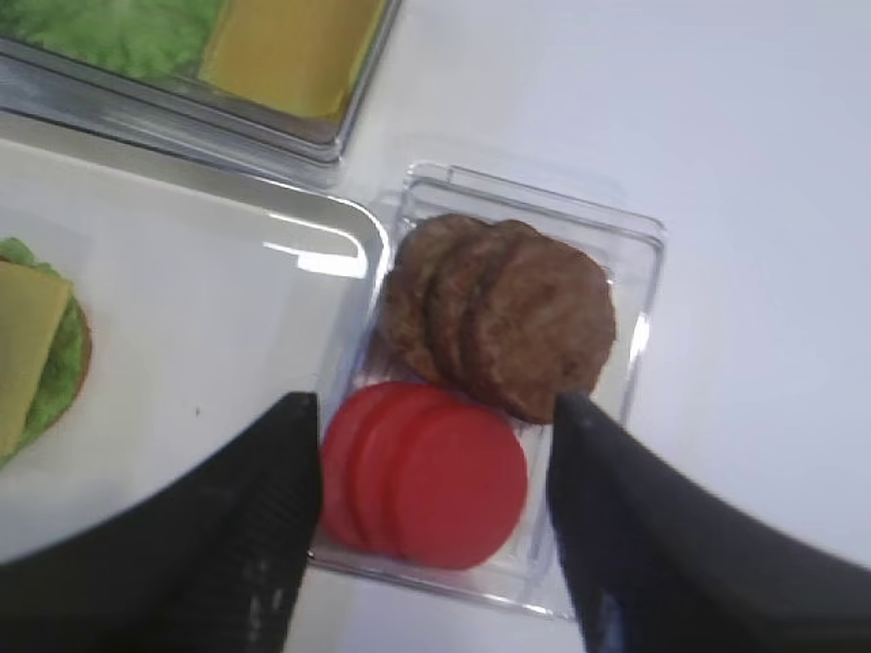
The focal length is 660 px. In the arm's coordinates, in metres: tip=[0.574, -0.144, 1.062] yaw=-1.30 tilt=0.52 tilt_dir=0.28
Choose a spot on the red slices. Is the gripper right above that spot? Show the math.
Red slices: at (429, 478)
Where the gripper would land: (434, 416)
Gap right in the image: about -0.001 m
Gap up in the image: about -0.028 m
Image right, in the arm's axes = (cos(yaw), sin(yaw)) = (cos(-1.30), sin(-1.30)) = (0.267, -0.964)
Image up, in the arm's axes = (-sin(yaw), cos(yaw)) = (0.964, 0.267)
Move = gap right * image right + gap up * image up = -0.001 * (0.267, -0.964) + (-0.028) * (0.964, 0.267) = (-0.027, -0.007) m
Target = tip + move = (0.574, -0.144) + (-0.027, -0.007) = (0.547, -0.151) m
Distance to move = sqrt((-0.027)^2 + (-0.007)^2) = 0.028 m
Lined up (within 0.02 m)? 0.028 >= 0.02, so no
